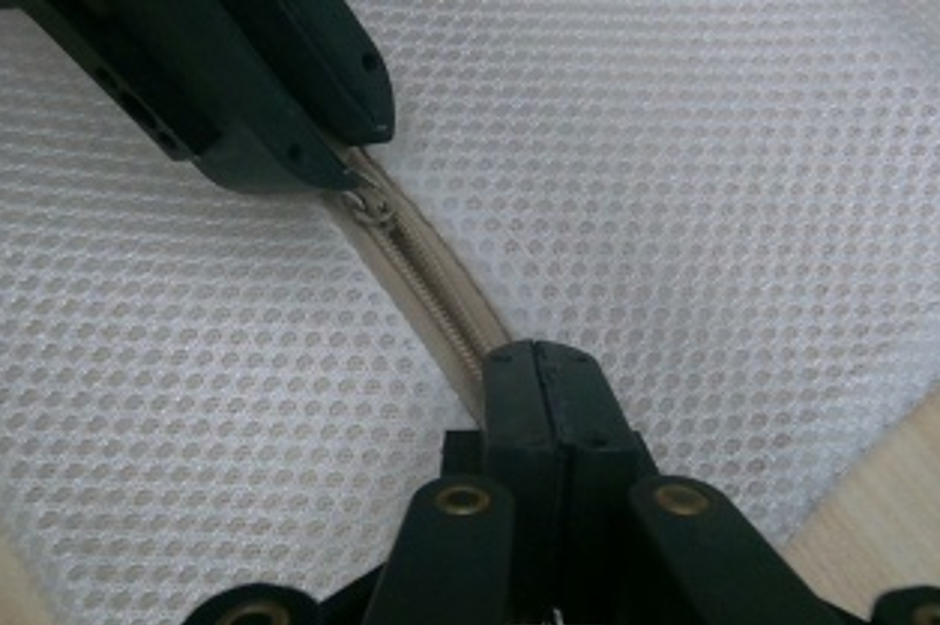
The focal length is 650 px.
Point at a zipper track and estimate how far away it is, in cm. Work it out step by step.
Position in the image: (396, 240)
Opposite edges: (395, 299), (456, 257)
Apparent span = √((456 - 395)² + (299 - 257)²) = 74 px
Actual span ≈ 1.3 cm
Distance = focal length · actual span / apparent span = 650 · 1.3 / 74 = 11.4 cm
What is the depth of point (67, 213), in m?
0.123
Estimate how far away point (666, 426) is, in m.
0.102
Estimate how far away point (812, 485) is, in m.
0.112
